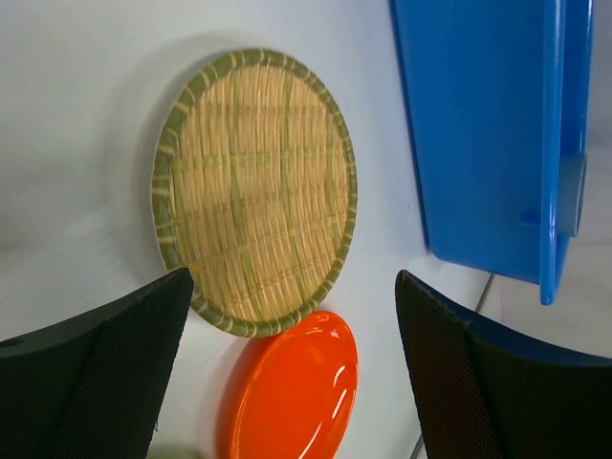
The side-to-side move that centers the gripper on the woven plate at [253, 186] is 2.8 cm left.
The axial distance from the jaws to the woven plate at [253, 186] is 9.1 cm.
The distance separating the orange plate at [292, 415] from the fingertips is 18.9 cm.
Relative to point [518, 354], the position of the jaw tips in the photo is higher.
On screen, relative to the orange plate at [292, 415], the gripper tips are higher.
